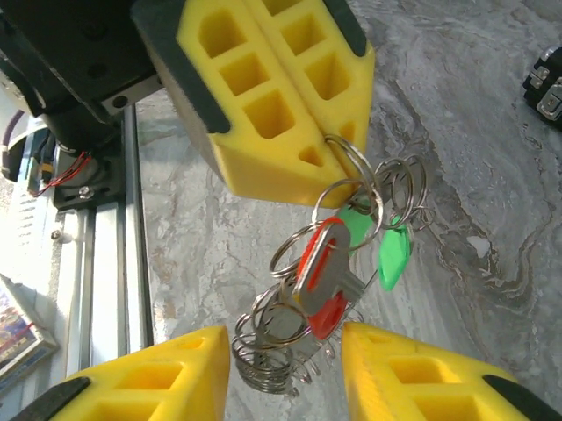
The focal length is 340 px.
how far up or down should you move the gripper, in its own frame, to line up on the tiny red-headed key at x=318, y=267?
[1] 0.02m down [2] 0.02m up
[2]
